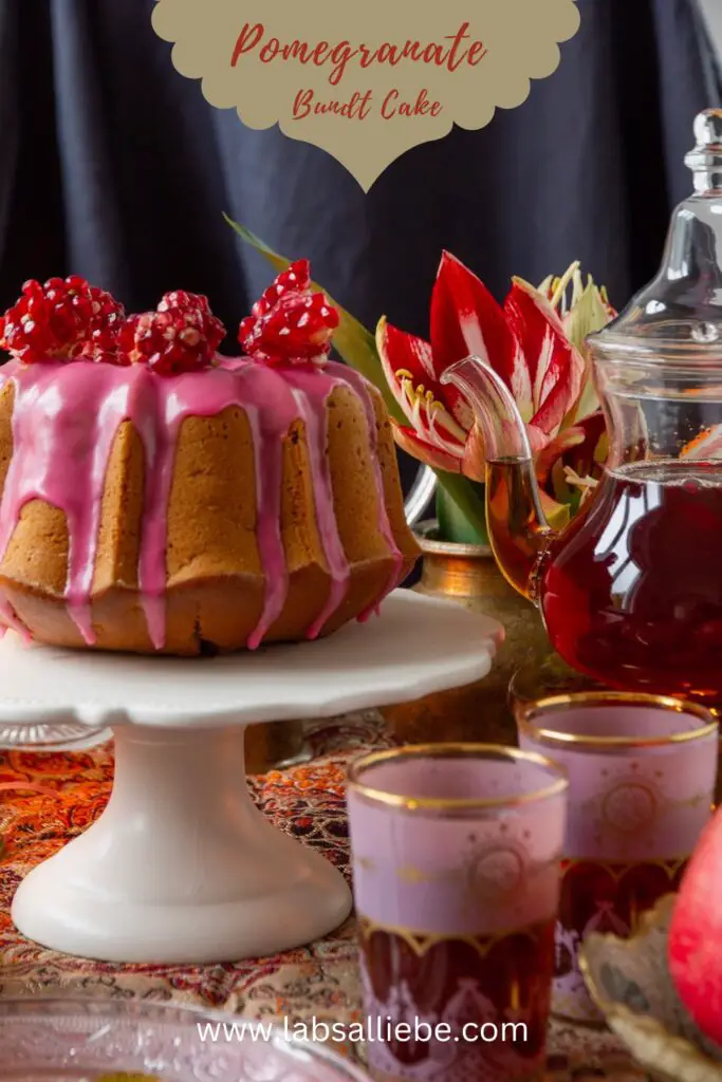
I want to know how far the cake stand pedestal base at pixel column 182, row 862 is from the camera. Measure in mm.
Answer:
Maybe 809 millimeters.
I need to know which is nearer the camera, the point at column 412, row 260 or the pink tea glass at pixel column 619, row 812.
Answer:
The pink tea glass at pixel column 619, row 812, it seems.
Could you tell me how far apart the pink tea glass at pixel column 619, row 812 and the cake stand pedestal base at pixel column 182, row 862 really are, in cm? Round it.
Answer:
Just about 20 centimeters.
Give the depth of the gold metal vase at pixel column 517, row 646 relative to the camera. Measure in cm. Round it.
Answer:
Somewhere near 91 centimeters.
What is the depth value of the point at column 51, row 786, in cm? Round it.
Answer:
The depth is 96 centimeters.
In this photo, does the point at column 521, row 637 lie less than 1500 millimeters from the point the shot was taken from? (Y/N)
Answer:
Y
